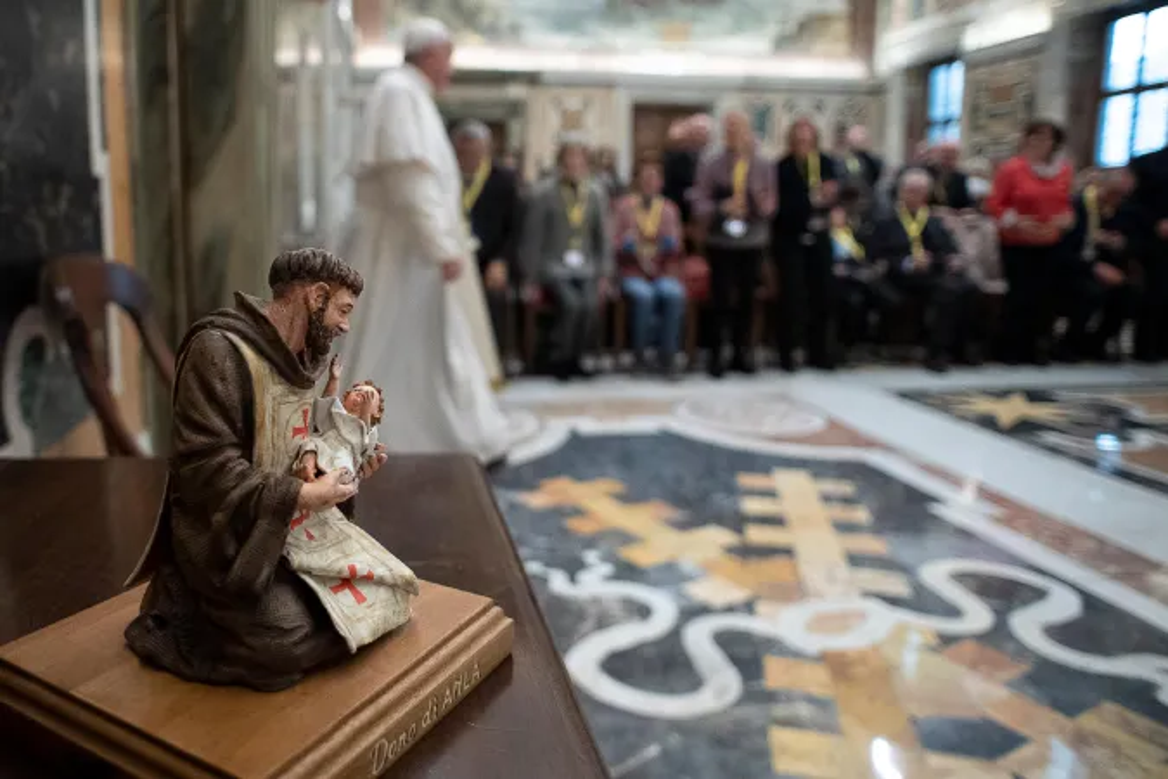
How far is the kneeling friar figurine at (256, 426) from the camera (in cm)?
78.2
